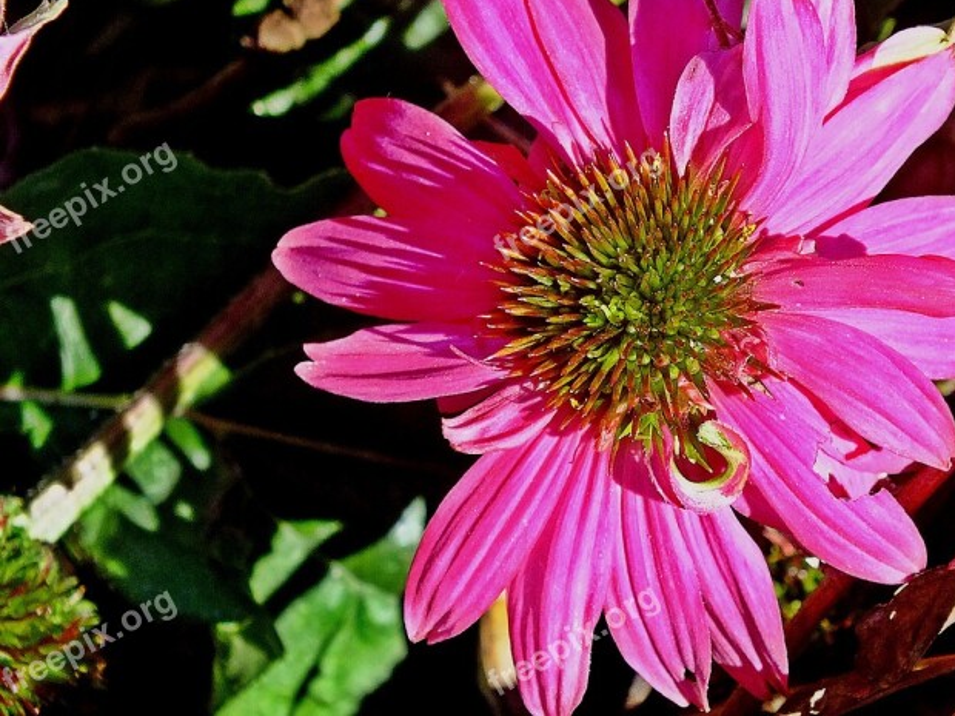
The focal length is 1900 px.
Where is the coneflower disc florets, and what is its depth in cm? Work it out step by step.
Pixel: (629, 291)
Edges: (610, 436), (647, 153)
Apparent size = sqrt((647 - 610)**2 + (436 - 153)**2) = 285 px
Physical size ~ 3.2 cm
Distance = focal length * physical size / apparent size = 1900 * 3.2 / 285 = 21.3 cm
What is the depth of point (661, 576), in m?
0.210
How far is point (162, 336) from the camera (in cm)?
25.3
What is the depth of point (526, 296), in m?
0.217
